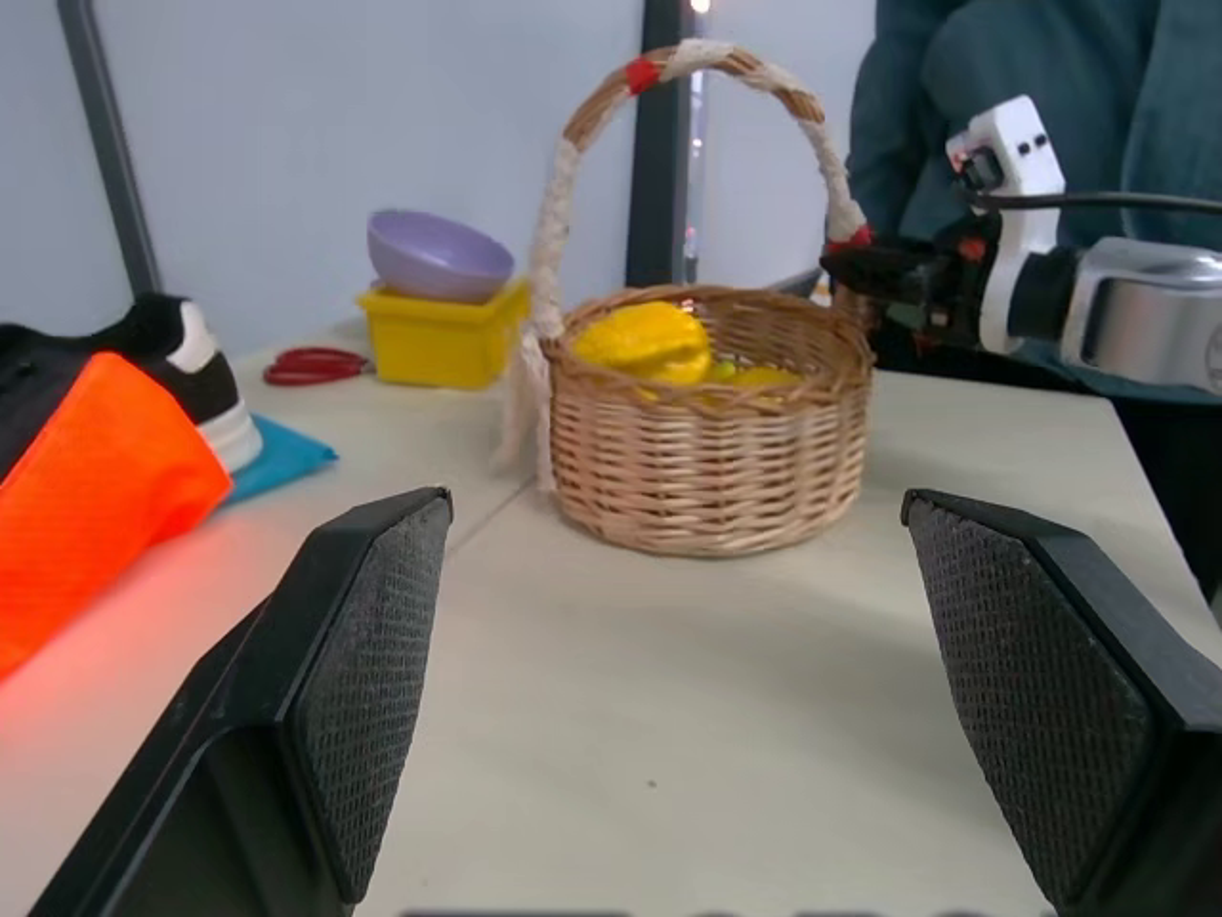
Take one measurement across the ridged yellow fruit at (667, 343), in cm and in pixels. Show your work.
Actual size ≈ 7.0 cm
Edge pixels: (596, 321), (711, 358)
Apparent size = √((711 - 596)² + (358 - 321)²) = 121 px
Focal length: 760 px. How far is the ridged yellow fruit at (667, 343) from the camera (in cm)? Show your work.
Depth = focal length · actual size / apparent size = 760 · 7.0 / 121 = 44.0 cm
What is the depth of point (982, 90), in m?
0.651
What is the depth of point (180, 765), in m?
0.055
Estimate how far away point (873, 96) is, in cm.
76.4
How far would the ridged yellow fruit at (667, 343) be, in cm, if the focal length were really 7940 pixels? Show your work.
Depth = focal length · actual size / apparent size = 7940 · 7.0 / 121 = 459.3 cm
